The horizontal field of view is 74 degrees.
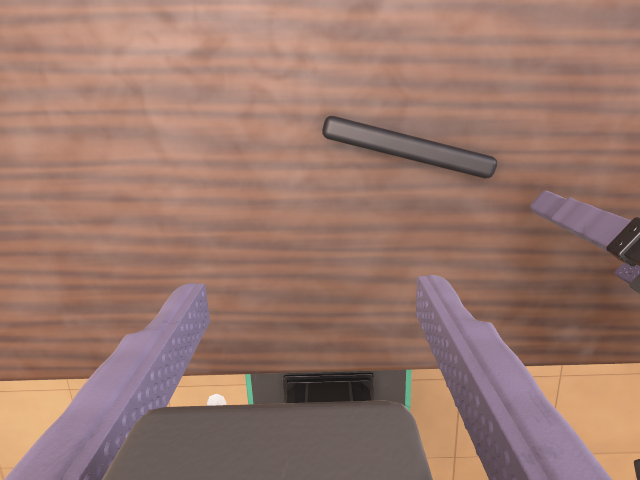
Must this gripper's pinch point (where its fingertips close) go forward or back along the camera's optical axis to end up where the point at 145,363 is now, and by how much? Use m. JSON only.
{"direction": "back", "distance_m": 0.053}

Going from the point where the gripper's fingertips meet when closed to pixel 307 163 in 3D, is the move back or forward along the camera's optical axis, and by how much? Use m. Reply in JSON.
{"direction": "forward", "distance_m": 0.176}

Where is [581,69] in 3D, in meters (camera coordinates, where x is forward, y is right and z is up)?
(0.320, 0.196, 0.128)

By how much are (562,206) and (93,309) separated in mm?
387

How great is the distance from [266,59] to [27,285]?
0.939 ft

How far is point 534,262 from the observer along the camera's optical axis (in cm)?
36.8

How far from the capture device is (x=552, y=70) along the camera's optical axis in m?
0.32

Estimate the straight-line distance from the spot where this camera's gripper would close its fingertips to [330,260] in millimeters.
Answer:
202

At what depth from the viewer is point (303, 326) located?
38.9cm

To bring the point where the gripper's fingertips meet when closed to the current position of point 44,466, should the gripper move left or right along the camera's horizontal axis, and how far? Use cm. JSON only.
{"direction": "left", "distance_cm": 4.9}

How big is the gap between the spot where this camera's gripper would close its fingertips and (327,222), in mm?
195

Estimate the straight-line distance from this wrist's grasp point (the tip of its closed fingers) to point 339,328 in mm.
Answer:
231

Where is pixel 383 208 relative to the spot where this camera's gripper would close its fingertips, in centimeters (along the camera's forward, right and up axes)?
(18.7, 5.6, 4.9)

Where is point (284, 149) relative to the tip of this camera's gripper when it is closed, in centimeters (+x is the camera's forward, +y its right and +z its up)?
(17.3, -2.5, 9.5)

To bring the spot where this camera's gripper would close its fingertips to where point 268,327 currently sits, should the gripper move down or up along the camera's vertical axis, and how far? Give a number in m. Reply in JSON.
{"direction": "down", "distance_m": 0.057}

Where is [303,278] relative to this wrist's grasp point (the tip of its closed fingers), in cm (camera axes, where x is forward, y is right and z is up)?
(20.7, -1.1, -1.1)

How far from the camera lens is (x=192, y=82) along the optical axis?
32.5 centimetres

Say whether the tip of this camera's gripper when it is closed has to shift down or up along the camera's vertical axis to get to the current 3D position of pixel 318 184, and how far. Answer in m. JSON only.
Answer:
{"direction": "up", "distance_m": 0.068}

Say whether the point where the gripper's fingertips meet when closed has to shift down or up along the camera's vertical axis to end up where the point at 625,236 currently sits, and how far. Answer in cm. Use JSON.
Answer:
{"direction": "up", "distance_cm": 2.5}

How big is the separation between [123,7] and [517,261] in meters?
0.37
